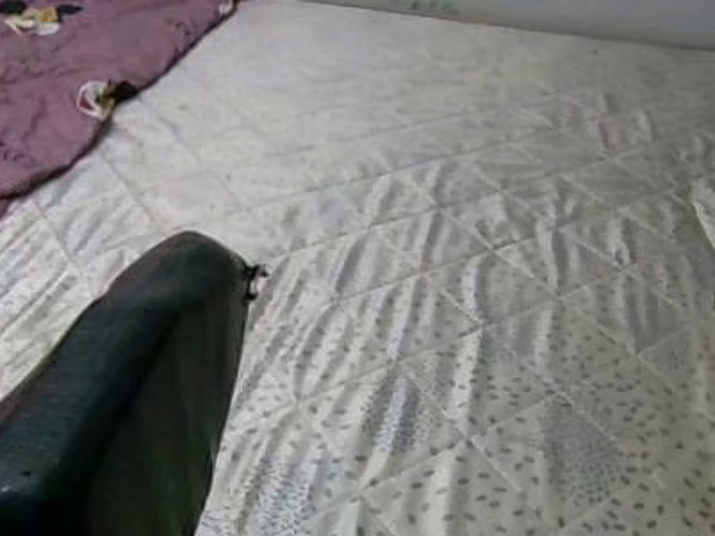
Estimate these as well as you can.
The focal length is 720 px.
1. What's the 3D distance the point at (282, 492) to the point at (591, 212)? (Unit: inches) Number only.
19
2. Can you tell if the point at (437, 234) is closer to the camera than the point at (687, 460)? Write 1 for yes and 0 for no.
0
3. What depth would a depth sensor at the camera report for the point at (525, 335)? (Unit: inches) Number only.
26
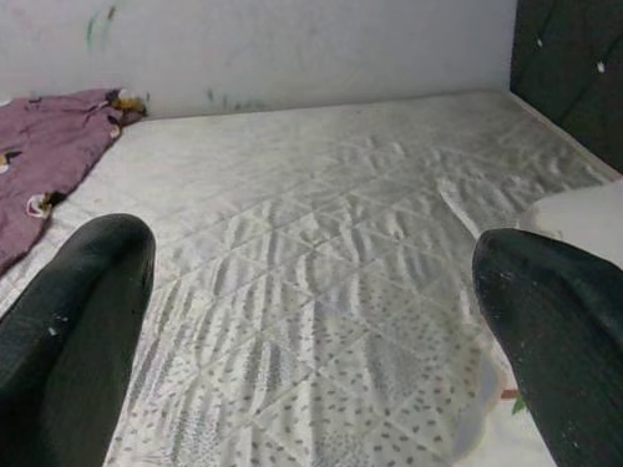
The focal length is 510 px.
4. What's the 3D distance the point at (207, 308) to the point at (268, 377)? (Unit: inches) Number only.
6
5. Can you tell if the point at (454, 349) is closer to the camera than the point at (591, 437)? Write 1 for yes and 0 for no.
0
6. What depth would a depth sensor at the camera report for the point at (207, 308)? (Unit: inches) Number only.
28
